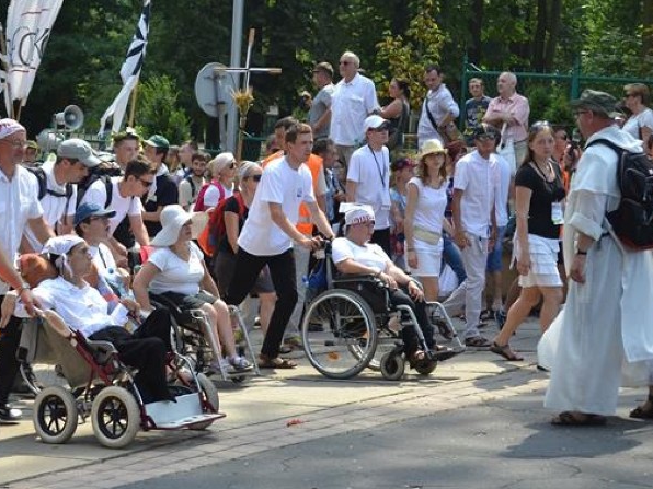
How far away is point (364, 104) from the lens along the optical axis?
63.9 ft

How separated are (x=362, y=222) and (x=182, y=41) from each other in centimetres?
2851

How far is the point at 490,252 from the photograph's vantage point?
53.6ft

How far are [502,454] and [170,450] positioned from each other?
1958mm

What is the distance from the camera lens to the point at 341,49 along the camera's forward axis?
41.5m

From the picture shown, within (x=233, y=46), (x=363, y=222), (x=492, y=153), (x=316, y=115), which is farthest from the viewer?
(x=233, y=46)

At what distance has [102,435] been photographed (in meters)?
10.1

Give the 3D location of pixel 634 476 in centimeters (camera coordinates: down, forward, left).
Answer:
(125, 904, -166)

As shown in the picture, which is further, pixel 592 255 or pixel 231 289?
pixel 231 289

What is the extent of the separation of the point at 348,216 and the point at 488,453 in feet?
13.2

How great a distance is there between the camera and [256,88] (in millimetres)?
39136

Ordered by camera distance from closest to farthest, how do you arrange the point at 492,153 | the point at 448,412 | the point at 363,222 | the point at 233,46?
the point at 448,412 → the point at 363,222 → the point at 492,153 → the point at 233,46

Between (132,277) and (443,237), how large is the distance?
3794mm

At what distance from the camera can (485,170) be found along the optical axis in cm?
1574

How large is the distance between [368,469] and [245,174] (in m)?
5.82

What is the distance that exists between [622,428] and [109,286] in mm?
3471

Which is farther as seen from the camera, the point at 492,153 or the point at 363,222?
the point at 492,153

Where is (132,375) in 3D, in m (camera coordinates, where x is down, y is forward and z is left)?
(0.79, 10.13, 1.17)

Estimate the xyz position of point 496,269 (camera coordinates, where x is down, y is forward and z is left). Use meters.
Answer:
(0.25, 16.66, -1.69)

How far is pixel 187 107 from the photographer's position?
134 feet

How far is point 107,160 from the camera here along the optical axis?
15770mm

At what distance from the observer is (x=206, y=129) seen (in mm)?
41376

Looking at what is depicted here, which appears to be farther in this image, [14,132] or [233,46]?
[233,46]
